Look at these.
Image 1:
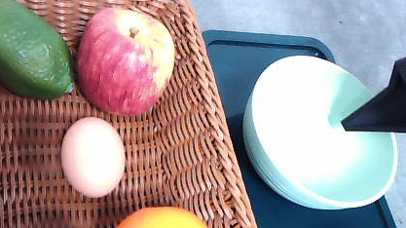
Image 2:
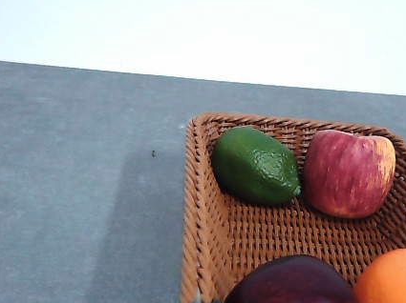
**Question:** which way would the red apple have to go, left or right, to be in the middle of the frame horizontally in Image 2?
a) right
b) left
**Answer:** b

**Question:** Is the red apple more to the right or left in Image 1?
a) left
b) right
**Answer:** a

